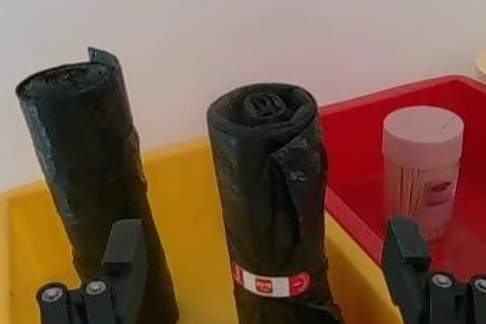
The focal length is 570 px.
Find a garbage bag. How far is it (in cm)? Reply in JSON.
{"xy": [273, 214], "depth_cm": 21.1}
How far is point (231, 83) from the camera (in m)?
0.48
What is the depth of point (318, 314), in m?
0.25
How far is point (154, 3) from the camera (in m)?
0.42
